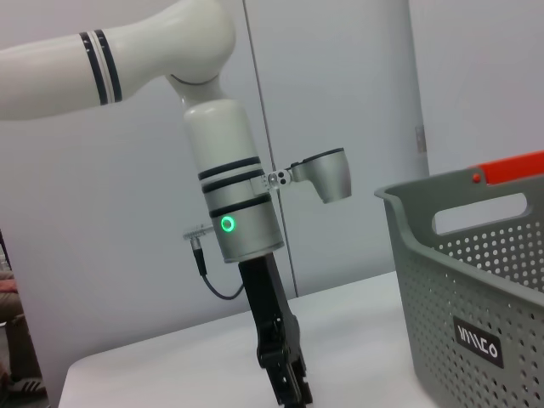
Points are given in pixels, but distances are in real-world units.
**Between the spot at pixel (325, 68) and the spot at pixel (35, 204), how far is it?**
49.8 centimetres

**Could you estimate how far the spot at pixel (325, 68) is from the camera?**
84.6 centimetres

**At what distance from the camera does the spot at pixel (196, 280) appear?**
84.1 centimetres

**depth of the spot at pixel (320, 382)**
56.6 centimetres

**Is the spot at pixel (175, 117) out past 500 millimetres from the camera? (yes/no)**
yes

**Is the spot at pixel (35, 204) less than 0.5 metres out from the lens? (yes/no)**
no

